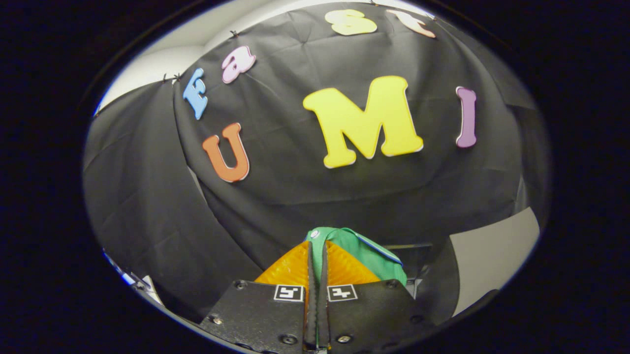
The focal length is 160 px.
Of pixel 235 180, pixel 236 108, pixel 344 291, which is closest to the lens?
pixel 344 291

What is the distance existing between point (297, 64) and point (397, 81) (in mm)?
363

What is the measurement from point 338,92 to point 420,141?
34.3cm

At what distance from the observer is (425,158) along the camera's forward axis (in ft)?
1.592

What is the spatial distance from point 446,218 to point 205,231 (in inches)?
52.63

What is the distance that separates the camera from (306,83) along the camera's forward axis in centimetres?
46.0

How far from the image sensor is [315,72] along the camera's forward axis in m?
0.432

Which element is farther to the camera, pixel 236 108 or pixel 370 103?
pixel 236 108

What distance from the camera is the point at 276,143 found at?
1.952ft

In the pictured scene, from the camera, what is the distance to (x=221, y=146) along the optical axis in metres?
0.665

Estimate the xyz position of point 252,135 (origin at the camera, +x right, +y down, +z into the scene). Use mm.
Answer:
(-281, -208, 603)

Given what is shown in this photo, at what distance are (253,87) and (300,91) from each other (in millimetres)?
218

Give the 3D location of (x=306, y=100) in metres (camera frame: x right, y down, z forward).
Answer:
(-0.046, -0.316, 0.488)

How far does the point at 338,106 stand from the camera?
476mm

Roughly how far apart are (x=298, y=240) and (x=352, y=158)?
0.598m

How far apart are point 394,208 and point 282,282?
0.635 meters

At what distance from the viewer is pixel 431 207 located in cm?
56.9

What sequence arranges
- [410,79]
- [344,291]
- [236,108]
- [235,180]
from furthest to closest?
[235,180] > [236,108] > [410,79] > [344,291]

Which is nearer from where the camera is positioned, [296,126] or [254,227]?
[296,126]

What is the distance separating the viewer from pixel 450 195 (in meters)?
0.522

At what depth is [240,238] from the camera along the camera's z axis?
0.913 metres

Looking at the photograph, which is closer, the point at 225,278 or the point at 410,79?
the point at 410,79

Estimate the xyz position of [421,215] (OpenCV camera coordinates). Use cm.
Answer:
(46.1, 18.8, 59.6)
